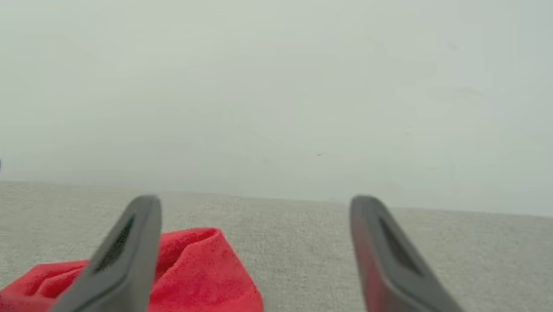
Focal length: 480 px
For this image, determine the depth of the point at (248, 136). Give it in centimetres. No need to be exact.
Its depth is about 60 centimetres.
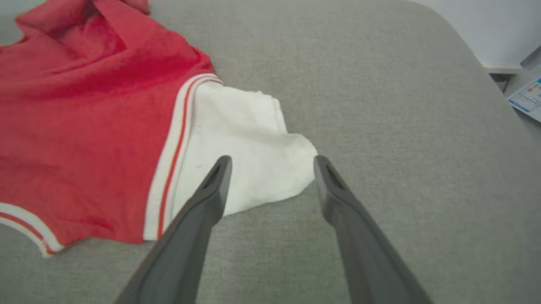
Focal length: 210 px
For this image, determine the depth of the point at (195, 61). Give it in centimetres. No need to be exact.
Its depth is about 21 centimetres.
